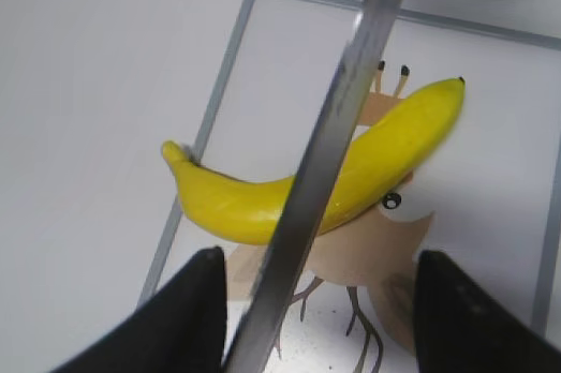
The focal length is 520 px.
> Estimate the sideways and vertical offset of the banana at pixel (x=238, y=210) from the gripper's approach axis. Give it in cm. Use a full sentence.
To center the banana at pixel (x=238, y=210) on the tool axis, the gripper moves 4.3 centimetres to the left and 5.7 centimetres down.
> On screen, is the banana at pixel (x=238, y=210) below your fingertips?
No.
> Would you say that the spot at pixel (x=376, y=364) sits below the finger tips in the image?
Yes.
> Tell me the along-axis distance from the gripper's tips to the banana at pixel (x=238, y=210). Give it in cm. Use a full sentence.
For the fingertips to be even with the banana at pixel (x=238, y=210), the arm must advance 15.3 centimetres.
